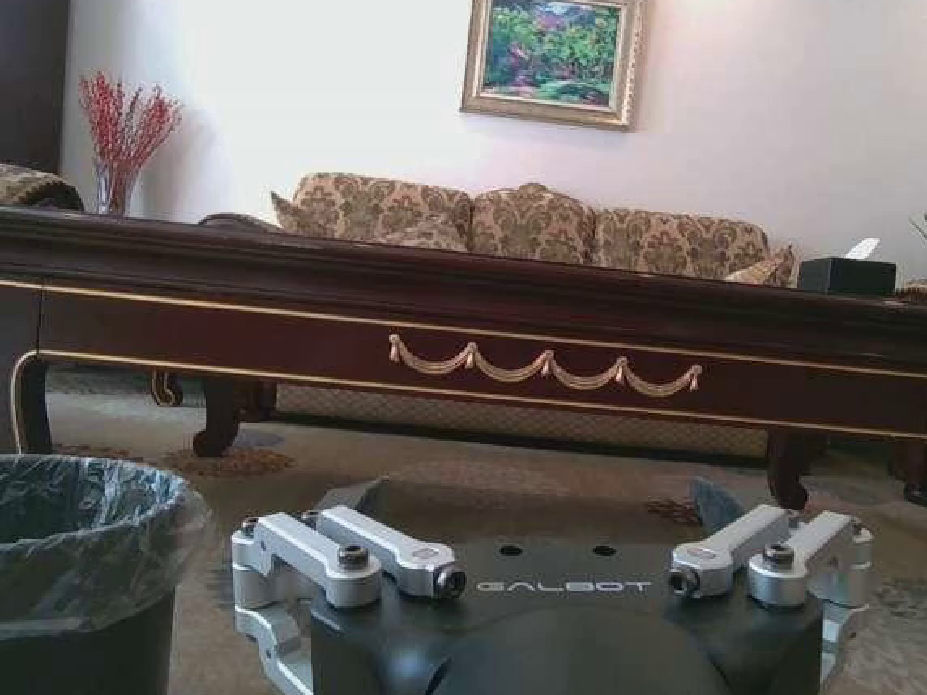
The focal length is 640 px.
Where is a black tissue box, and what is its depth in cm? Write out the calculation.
Location: (833, 274)
Edges: (800, 273), (895, 280)
Apparent size = √((895 − 800)² + (280 − 273)²) = 95 px
Physical size ≈ 16.9 cm
Distance = focal length × physical size / apparent size = 640 × 16.9 / 95 = 113.9 cm
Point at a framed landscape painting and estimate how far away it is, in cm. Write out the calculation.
Location: (553, 41)
Edges: (469, 39), (636, 59)
Apparent size = √((636 − 469)² + (59 − 39)²) = 168 px
Physical size ≈ 77.8 cm
Distance = focal length × physical size / apparent size = 640 × 77.8 / 168 = 296.4 cm
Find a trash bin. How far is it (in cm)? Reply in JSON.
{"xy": [99, 533], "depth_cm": 41.9}
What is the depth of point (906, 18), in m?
2.98
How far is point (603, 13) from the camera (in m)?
2.91
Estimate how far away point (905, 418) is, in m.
0.94
